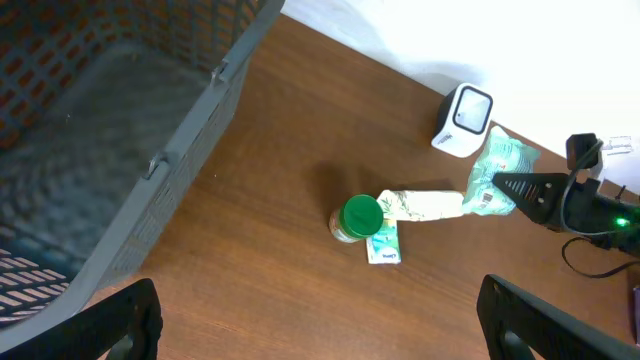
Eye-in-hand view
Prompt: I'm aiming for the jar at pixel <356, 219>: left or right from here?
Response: right

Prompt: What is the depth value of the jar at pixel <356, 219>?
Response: 50.0 cm

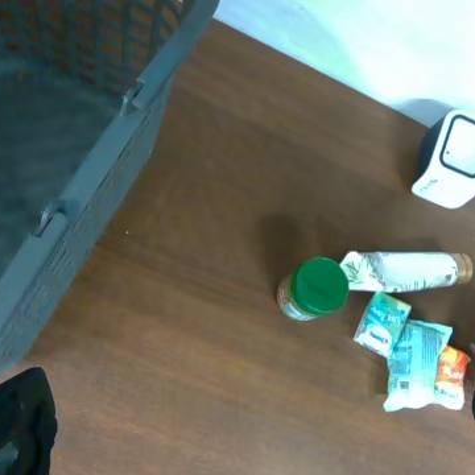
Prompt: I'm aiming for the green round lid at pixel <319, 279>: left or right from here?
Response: right

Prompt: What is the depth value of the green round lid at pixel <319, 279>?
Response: 50.5 cm

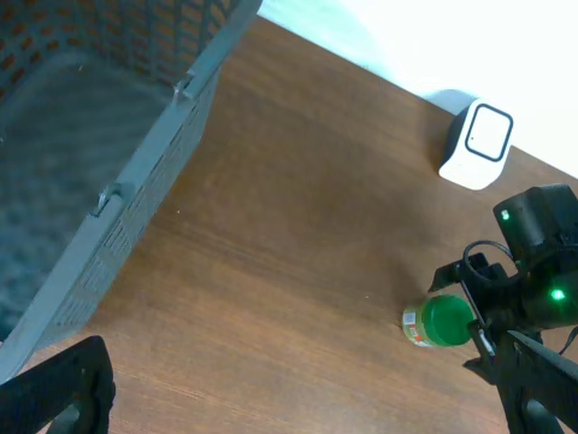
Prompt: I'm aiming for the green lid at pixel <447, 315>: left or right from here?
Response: right

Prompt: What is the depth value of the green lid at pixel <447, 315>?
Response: 48.2 cm

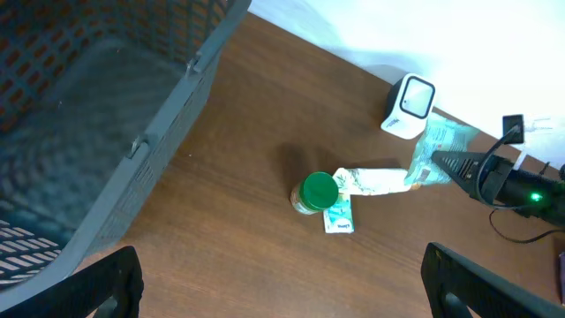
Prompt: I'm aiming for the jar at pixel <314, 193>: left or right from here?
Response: right

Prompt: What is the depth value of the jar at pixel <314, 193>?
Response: 50.1 cm

